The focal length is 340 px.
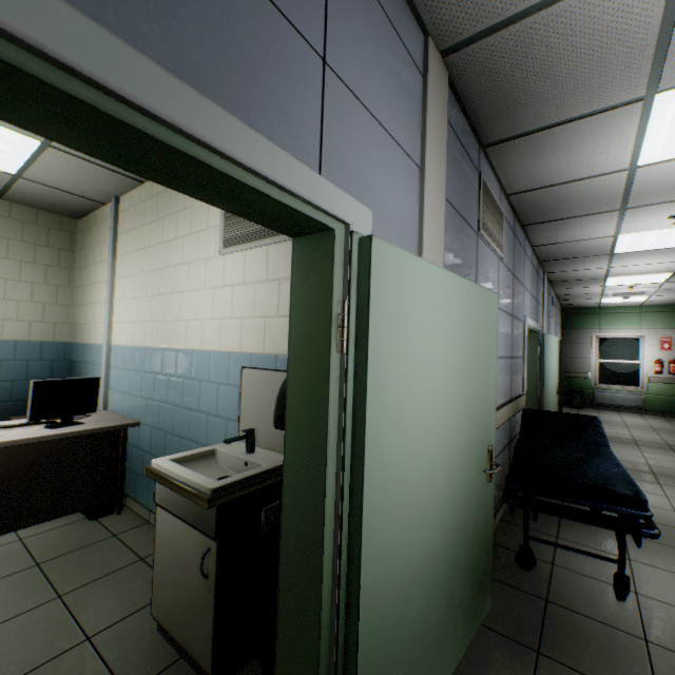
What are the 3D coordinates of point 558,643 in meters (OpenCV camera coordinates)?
(1.27, 1.77, 1.95)

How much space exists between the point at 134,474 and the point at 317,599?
118 inches

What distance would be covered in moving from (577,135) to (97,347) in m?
5.18

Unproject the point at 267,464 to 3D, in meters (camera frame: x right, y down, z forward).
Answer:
(-0.40, 0.72, 1.91)

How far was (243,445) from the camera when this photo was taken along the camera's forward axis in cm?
225

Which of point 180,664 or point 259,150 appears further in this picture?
point 180,664

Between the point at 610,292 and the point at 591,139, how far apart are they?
289 inches

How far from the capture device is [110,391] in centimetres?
379

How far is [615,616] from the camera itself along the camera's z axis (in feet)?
7.11

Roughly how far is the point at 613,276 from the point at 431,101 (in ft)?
23.4

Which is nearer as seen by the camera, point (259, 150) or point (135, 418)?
point (259, 150)

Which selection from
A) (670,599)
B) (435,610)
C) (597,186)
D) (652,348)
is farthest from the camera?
(652,348)

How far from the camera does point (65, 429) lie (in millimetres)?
2885

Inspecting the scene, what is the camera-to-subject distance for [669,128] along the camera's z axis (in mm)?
2379

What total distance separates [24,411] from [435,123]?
551cm

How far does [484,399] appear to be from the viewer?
205cm

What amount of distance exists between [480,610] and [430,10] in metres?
3.25

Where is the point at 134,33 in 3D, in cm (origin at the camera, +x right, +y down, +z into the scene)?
(-39, -58, 65)

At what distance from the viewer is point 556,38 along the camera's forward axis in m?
1.74

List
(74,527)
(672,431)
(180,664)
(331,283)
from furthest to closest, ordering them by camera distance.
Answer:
1. (672,431)
2. (74,527)
3. (180,664)
4. (331,283)

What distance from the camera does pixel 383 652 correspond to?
4.05 ft

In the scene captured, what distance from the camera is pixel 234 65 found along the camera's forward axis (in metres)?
0.83

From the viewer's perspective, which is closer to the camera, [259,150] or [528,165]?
[259,150]
